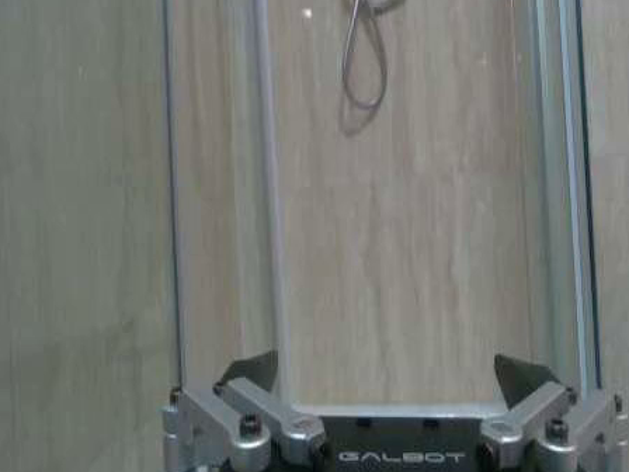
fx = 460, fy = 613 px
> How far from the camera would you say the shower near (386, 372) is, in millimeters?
1235 millimeters
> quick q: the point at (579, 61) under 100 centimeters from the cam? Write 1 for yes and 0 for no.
1
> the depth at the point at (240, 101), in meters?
1.356 meters
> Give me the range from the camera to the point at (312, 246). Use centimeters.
129.8 centimeters
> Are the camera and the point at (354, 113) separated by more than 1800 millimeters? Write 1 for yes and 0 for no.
0
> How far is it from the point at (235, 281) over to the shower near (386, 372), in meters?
0.458 meters
